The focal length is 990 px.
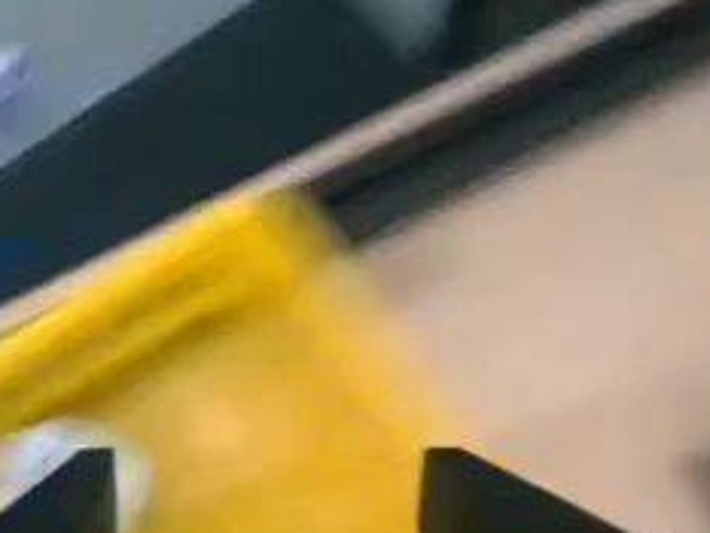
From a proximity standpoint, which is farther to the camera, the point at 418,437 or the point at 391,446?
the point at 391,446

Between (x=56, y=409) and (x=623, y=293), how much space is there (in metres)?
0.15

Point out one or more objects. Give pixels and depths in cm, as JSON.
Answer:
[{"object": "yellow tray", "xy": [196, 482], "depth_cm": 24.3}]

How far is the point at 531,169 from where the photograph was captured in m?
0.28

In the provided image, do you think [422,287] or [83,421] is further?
[422,287]

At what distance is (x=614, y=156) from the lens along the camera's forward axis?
0.29 metres

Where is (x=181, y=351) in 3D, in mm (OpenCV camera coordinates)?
(-45, 22, 250)

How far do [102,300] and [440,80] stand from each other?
0.12 meters

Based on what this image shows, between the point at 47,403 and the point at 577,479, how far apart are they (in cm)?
13.4

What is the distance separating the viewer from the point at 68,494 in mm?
87

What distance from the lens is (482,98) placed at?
0.885 ft

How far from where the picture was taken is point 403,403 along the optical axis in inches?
8.43

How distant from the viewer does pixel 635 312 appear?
0.906 feet

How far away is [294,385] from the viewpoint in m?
0.25

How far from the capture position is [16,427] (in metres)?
0.22

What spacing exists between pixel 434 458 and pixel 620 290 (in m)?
0.18

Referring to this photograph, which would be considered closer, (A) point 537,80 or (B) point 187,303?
(B) point 187,303

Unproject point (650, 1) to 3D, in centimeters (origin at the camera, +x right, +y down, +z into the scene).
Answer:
(7.7, -7.1, 28.7)
